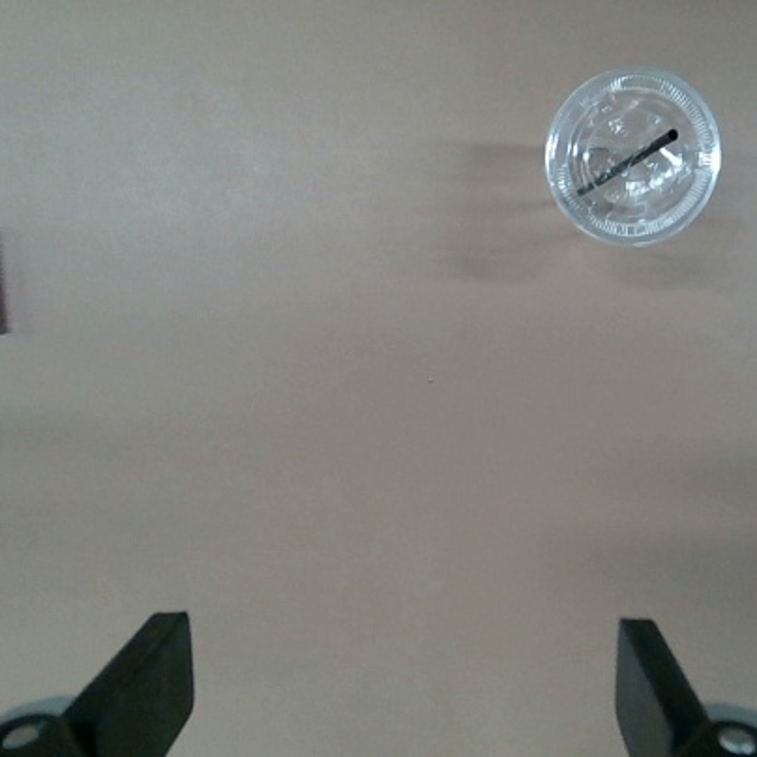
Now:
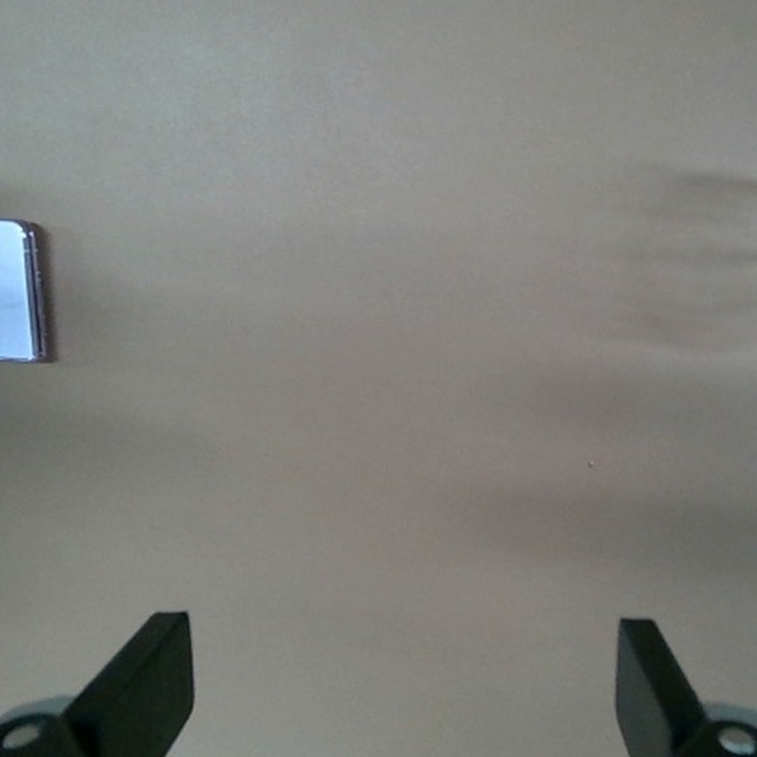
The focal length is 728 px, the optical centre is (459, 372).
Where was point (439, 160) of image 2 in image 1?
[288, 151]
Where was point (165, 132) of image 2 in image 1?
[81, 147]
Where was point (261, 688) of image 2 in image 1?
[185, 594]
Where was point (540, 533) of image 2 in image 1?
[395, 441]
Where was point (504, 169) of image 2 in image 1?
[338, 154]
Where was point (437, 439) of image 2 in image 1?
[307, 370]
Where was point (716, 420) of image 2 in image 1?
[523, 337]
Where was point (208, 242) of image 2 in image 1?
[119, 228]
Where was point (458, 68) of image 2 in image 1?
[295, 81]
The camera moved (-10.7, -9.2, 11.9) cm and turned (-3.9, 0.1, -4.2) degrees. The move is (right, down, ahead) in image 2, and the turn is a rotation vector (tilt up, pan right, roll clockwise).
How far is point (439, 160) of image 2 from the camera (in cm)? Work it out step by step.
In image 1: (288, 151)
Lens distortion: small
Without the rotation = (288, 151) rotated by (3.9, -0.1, 4.2) degrees = (301, 83)
Parallax in x = 301 - 439 = -138 px
Pixels from centre = 301 - 459 = -158 px
Depth = (focal length * move right - pixels from centre * move ahead) / parallax = (728 * (-10.7) - (-158) * 11.9) / (-138) = (-7789.6 - (-1880.2)) / (-138) = -5909.4 / (-138) = 42.8 cm
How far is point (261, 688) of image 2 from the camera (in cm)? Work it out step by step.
In image 1: (185, 594)
Lens distortion: small
Without the rotation = (185, 594) rotated by (3.9, -0.1, 4.2) degrees = (175, 521)
Parallax in y = 521 - 688 = -167 px
Pixels from centre = 521 - 372 = 149 px
Depth = (focal length * move down - pixels from centre * move ahead) / parallax = (728 * (-9.2) - 149 * 11.9) / (-167) = (-6697.6 - 1773.1) / (-167) = -8470.7 / (-167) = 50.7 cm
